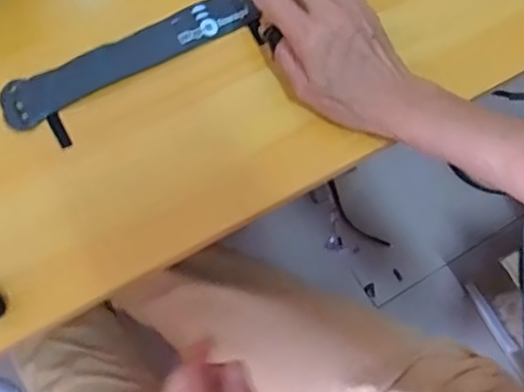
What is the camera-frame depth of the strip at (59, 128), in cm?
42.1
